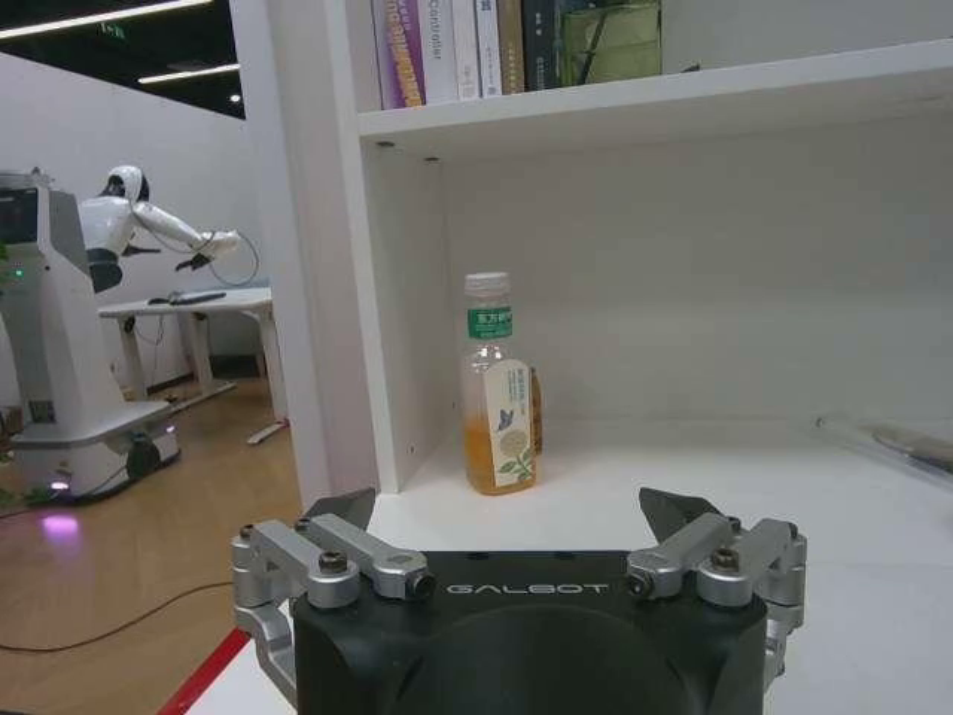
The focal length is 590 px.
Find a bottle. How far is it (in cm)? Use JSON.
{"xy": [495, 380], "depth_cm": 52.4}
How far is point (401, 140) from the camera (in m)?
0.532
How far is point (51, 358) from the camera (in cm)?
236.2
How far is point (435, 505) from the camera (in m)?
0.541
